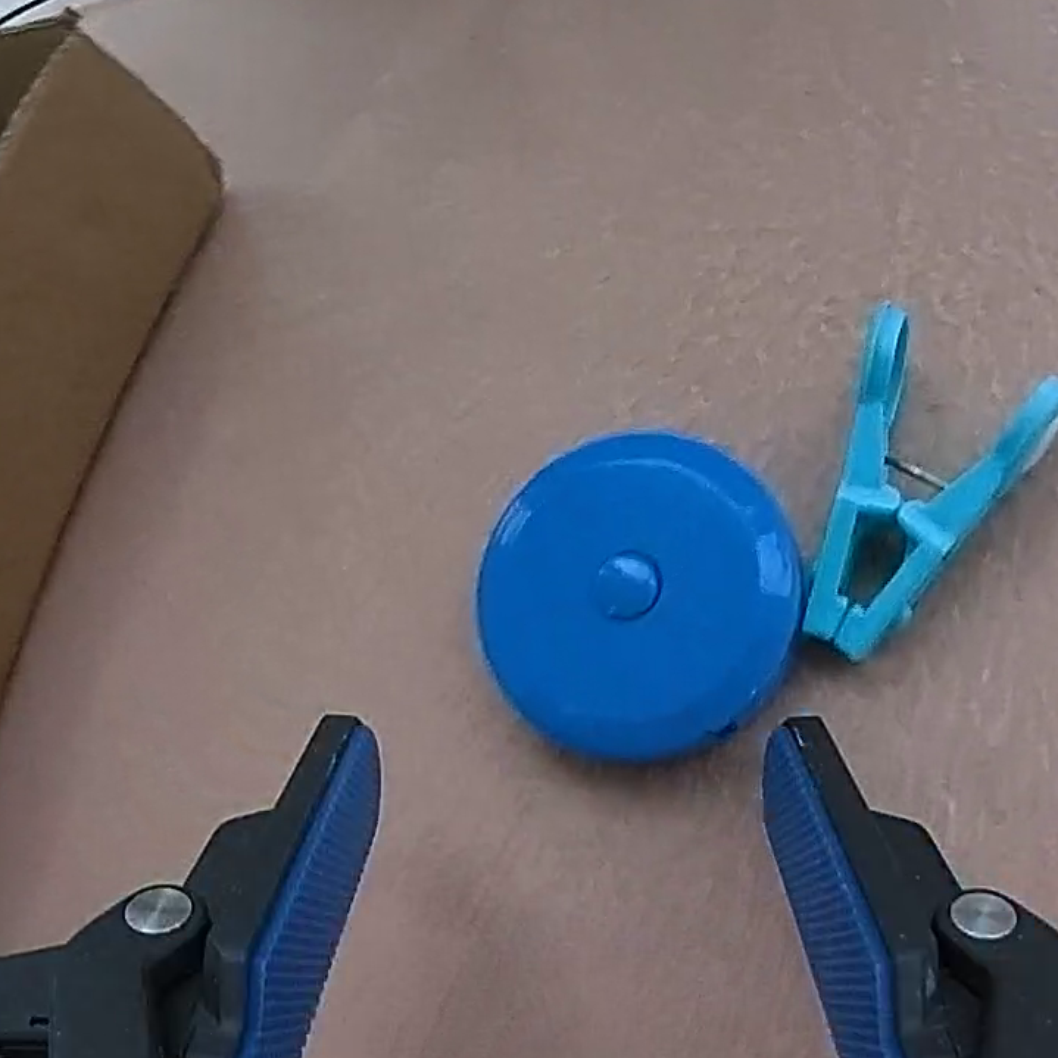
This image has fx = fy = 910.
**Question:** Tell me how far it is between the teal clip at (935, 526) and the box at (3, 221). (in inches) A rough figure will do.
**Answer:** 7 in

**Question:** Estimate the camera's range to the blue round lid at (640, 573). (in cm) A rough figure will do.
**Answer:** 13 cm

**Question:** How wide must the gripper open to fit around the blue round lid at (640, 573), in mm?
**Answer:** 49 mm

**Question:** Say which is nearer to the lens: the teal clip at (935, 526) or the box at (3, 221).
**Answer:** the teal clip

